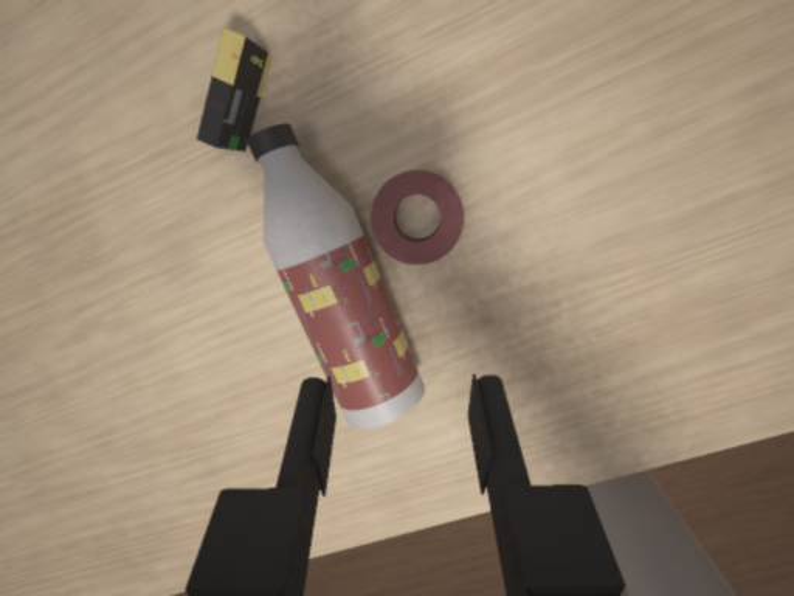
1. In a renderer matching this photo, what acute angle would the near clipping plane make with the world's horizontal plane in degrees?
17
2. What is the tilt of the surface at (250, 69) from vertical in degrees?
0
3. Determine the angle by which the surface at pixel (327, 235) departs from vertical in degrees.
56
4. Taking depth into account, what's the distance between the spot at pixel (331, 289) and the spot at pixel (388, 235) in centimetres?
6.1
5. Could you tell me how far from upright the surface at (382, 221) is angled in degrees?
90
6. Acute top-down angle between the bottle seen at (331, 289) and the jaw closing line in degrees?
70
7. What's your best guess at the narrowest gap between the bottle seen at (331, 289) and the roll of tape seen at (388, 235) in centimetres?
0.7
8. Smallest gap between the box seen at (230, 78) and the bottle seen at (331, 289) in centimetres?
1.4
